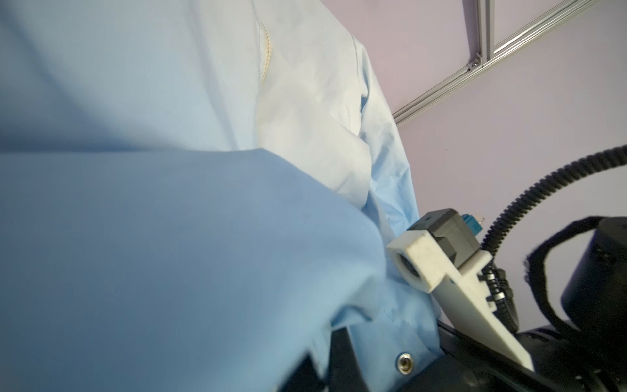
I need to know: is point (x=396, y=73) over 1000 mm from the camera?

Nope

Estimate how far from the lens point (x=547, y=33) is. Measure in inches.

About 24.0 in

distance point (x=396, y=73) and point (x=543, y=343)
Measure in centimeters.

About 67.4 cm

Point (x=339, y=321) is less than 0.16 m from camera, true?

Yep

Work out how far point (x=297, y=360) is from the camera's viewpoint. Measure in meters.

About 0.064 m

